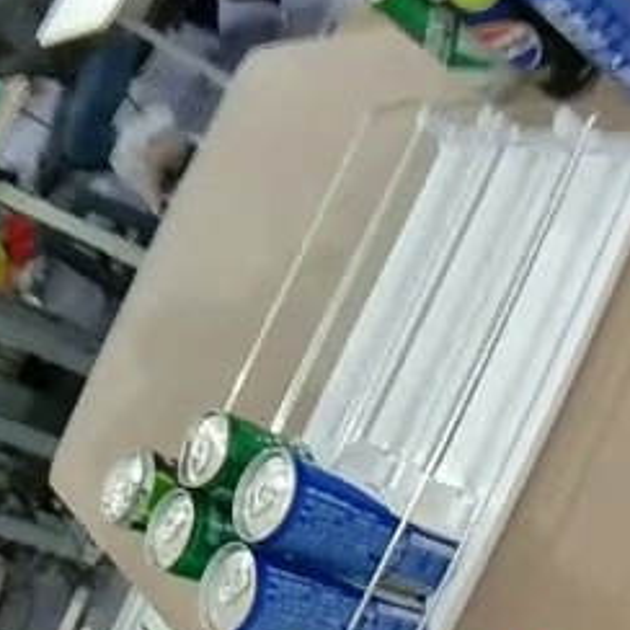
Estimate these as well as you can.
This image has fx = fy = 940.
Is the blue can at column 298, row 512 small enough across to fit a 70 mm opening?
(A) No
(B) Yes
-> B
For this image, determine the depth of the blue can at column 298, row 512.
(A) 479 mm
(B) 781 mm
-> A
